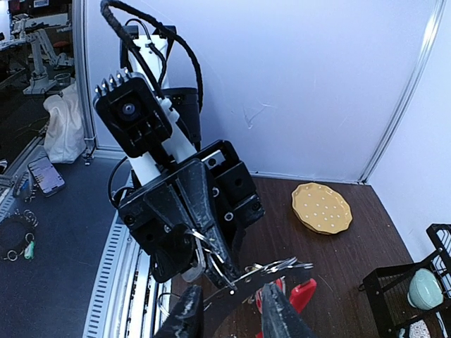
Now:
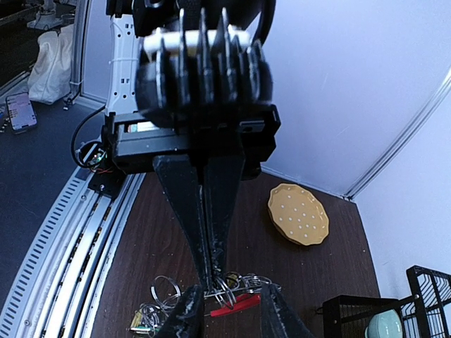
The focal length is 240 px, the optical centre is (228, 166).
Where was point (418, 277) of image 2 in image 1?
[438, 233]
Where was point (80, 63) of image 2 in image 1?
[90, 119]
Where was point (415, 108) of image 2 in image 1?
[401, 84]
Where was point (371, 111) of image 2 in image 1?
[362, 99]
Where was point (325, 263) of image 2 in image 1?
[356, 245]
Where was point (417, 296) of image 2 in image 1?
[440, 249]
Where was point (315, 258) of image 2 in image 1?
[346, 243]
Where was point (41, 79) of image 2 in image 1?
[58, 141]
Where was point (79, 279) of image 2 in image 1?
[145, 311]
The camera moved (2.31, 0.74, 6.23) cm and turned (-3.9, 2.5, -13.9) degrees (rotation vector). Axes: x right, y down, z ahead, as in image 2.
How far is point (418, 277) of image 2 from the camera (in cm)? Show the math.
In image 1: (438, 233)
Lens distortion: too large to triangulate
Depth ≈ 27.8 cm
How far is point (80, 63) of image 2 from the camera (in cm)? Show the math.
In image 1: (90, 119)
Lens distortion: too large to triangulate
Depth ≈ 55.5 cm
